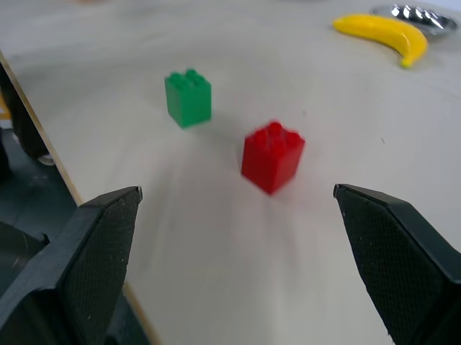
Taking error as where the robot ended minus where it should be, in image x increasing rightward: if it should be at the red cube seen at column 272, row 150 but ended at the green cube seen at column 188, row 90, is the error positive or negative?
Negative
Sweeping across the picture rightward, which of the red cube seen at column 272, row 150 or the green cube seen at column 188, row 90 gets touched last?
The red cube
